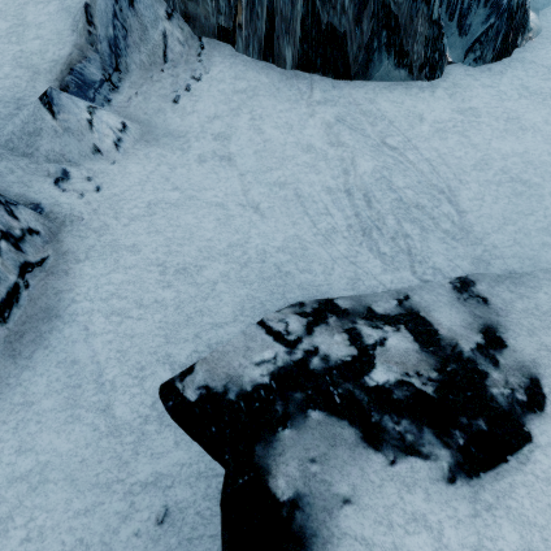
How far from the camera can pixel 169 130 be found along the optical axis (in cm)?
464

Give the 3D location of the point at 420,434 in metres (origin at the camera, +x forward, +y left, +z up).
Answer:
(2.74, -1.00, -1.11)

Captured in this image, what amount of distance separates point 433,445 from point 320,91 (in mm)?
3971

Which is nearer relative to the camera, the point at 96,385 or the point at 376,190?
the point at 96,385

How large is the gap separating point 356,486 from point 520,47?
6.19m

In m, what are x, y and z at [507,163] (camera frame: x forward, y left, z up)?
(4.63, -2.58, 1.23)

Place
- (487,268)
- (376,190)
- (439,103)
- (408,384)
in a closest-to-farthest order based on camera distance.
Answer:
(408,384) < (487,268) < (376,190) < (439,103)

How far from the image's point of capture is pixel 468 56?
5.38 metres

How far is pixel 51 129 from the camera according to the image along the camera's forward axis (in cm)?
412

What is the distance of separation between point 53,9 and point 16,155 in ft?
6.88

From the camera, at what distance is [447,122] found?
489 centimetres

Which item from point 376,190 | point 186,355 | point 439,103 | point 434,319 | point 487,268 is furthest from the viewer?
point 439,103

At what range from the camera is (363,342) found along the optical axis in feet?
10.6

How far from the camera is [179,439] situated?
290cm

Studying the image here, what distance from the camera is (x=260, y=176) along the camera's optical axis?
4362 millimetres

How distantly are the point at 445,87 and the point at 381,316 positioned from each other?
10.9 feet

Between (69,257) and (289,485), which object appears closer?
(289,485)

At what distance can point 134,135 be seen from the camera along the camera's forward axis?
451 cm

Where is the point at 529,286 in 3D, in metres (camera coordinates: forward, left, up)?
(3.78, -2.38, -0.12)

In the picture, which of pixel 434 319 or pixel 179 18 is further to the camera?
pixel 179 18

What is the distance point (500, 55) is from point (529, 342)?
13.5 feet

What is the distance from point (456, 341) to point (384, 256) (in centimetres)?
107

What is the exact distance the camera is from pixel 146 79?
490cm
